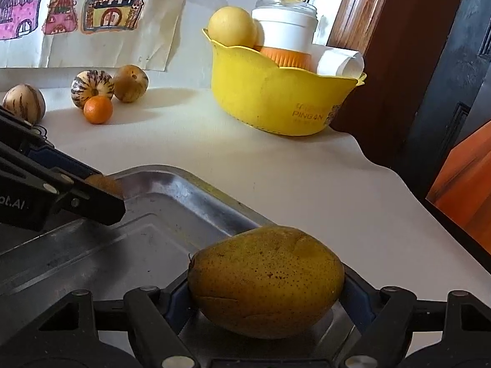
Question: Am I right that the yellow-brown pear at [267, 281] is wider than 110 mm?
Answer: No.

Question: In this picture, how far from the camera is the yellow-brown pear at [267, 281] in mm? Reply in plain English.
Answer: Approximately 109 mm.

